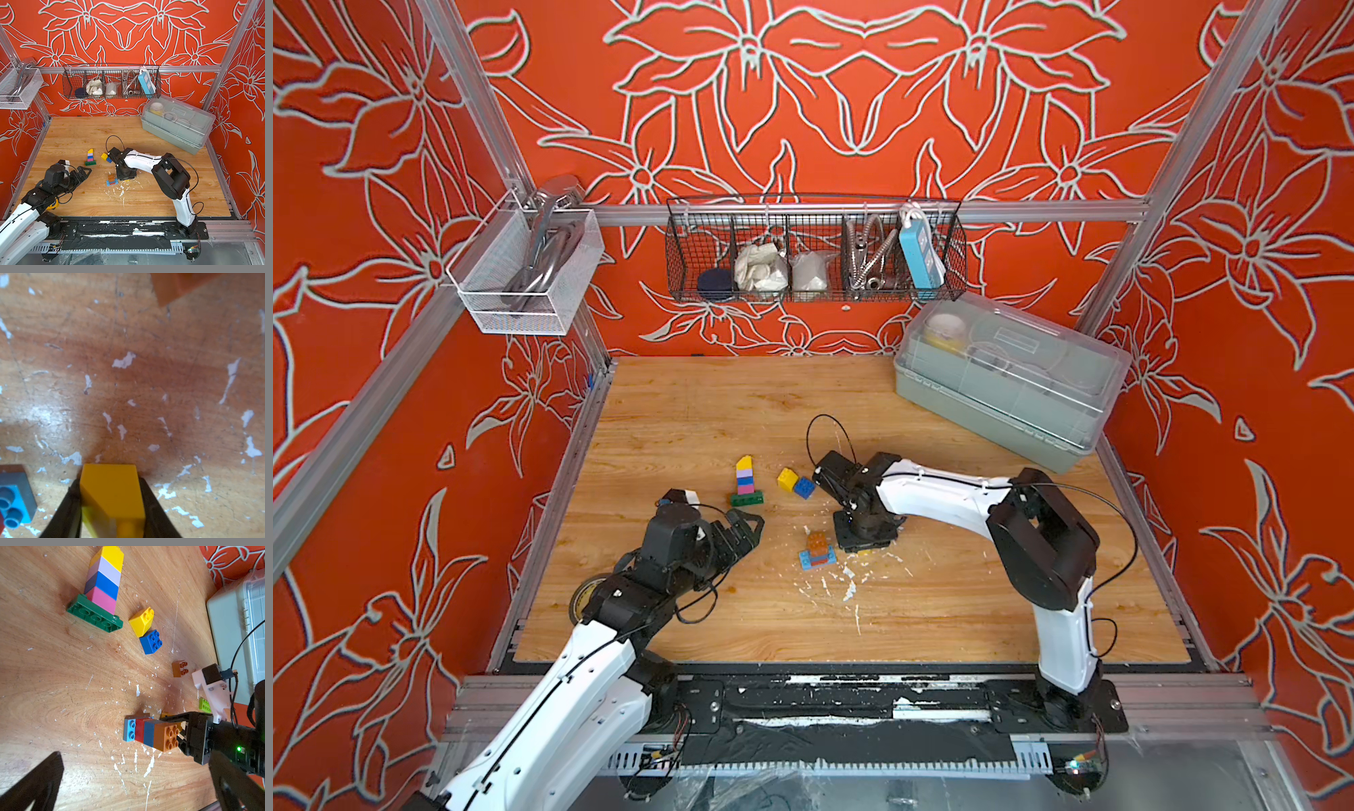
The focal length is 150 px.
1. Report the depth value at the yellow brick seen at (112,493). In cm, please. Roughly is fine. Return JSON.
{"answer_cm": 7}
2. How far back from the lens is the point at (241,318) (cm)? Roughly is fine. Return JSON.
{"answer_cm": 7}
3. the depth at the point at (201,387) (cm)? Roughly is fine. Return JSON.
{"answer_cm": 8}
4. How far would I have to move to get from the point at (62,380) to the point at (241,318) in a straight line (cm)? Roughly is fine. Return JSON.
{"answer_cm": 8}
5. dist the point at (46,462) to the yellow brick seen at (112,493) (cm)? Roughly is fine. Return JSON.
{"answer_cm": 4}
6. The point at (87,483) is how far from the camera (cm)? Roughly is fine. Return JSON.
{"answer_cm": 8}
